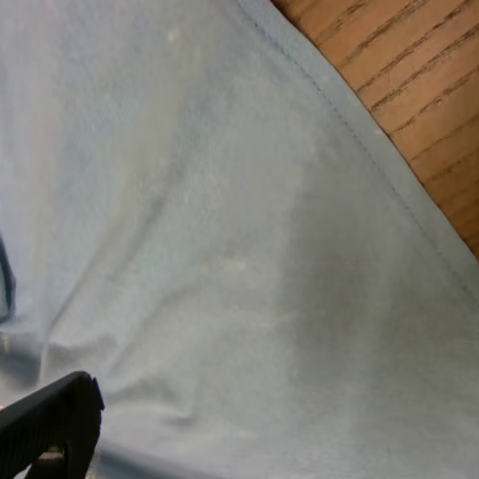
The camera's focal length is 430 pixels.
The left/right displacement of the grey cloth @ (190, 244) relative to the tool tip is 0.050 meters to the left.
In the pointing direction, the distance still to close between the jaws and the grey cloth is 0.104 meters.
